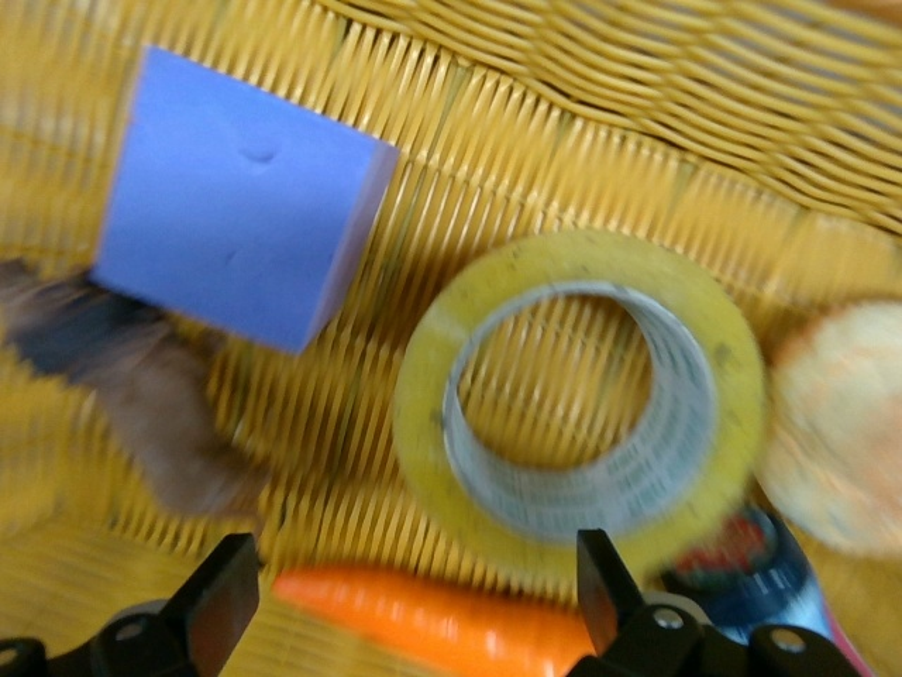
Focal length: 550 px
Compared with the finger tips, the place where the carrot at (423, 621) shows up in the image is lower.
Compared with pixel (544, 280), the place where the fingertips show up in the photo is lower.
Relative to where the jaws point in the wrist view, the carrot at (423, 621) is 5 cm down.
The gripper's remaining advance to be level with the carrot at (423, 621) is 3 cm.
